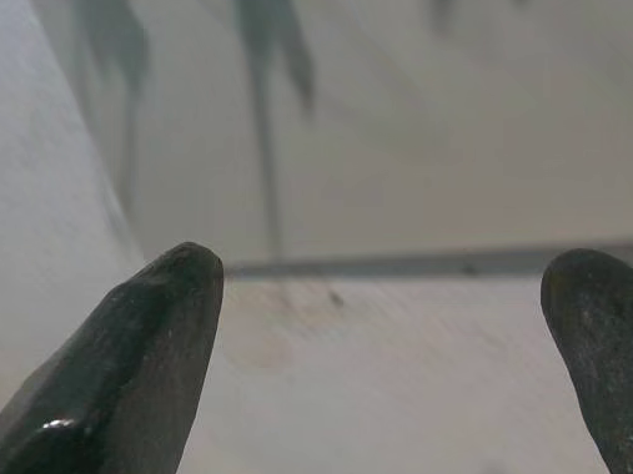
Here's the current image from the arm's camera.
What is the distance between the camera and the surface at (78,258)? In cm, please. roughly 24.2 centimetres
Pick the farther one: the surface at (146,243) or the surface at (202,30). the surface at (146,243)
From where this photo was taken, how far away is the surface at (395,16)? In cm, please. roughly 12.5 centimetres
